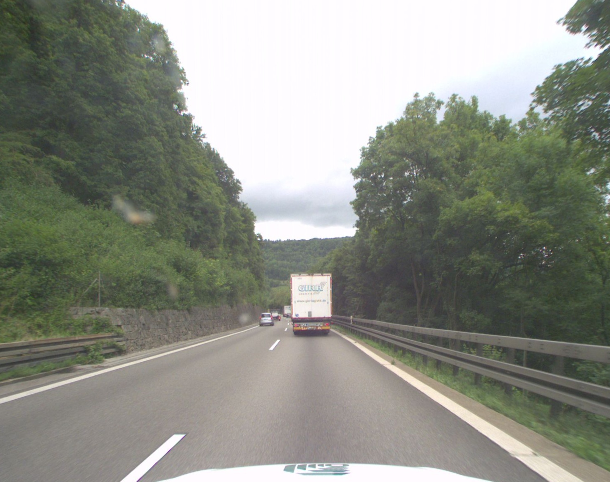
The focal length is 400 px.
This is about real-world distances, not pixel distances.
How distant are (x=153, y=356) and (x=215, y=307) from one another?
17.6 meters

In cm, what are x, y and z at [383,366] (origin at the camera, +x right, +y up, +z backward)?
(226, -357, -1112)

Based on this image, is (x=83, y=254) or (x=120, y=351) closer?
(x=120, y=351)

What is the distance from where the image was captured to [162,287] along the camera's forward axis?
20.4 m

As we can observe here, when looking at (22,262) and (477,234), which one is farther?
(477,234)

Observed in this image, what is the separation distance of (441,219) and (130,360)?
13.8m

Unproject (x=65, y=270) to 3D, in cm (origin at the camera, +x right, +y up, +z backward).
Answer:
(-828, -108, -1404)

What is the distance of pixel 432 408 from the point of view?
6.04m

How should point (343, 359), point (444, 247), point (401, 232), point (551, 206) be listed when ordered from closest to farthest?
point (343, 359) < point (551, 206) < point (444, 247) < point (401, 232)

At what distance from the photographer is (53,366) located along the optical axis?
10.1 metres

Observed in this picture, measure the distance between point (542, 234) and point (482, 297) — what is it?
24.0 feet

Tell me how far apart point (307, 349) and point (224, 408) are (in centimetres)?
1035

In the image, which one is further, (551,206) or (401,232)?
(401,232)

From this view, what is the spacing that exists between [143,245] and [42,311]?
9.21 meters

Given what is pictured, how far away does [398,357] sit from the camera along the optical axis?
13.7 meters

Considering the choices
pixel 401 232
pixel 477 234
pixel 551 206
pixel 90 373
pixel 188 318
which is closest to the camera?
pixel 90 373

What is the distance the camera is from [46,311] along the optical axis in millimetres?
13287

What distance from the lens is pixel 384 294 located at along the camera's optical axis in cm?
3972

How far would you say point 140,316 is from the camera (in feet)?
54.7

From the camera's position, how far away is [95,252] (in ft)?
54.8

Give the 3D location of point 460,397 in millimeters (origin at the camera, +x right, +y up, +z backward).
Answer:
(2825, -2788, -6866)

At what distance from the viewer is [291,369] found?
1055 centimetres

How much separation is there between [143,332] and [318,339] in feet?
31.6
